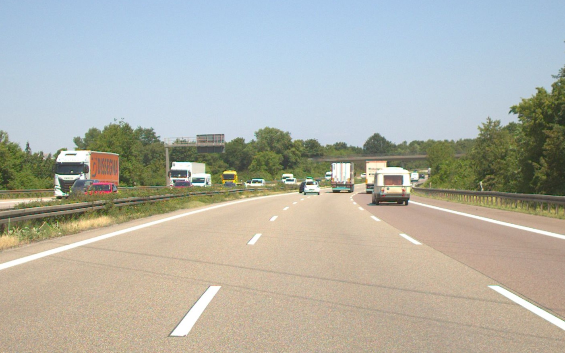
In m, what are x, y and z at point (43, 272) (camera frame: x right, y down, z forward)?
(-3.66, 1.46, 21.11)

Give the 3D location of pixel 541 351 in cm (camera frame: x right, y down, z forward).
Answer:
(223, 150, 1187)

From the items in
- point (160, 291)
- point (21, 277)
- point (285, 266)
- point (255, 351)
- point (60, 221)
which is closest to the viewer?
point (255, 351)

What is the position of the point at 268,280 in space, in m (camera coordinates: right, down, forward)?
(-0.20, 1.45, 19.46)

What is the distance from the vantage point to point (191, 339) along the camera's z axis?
12.6 m

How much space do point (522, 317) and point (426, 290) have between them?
3.45m

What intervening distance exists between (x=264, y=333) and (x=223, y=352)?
4.78ft

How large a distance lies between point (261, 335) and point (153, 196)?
163ft

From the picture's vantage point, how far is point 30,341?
12460 millimetres

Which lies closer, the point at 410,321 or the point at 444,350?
the point at 444,350

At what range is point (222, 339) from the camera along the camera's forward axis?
41.3ft

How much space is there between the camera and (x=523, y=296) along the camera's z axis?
55.7 ft

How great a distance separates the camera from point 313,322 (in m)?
14.1

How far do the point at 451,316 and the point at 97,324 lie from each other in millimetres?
3781

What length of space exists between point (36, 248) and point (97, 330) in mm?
15398

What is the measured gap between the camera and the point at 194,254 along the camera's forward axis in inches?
1028

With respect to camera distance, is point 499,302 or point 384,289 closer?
point 499,302

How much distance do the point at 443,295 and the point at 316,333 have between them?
4.36 meters

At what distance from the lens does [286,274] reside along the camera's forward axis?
20.5 meters

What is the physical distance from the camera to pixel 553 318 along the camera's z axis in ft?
47.2

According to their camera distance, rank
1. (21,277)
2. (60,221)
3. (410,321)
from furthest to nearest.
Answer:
(60,221), (21,277), (410,321)

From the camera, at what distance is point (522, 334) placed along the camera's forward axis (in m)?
13.1

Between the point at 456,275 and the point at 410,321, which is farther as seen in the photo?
the point at 456,275
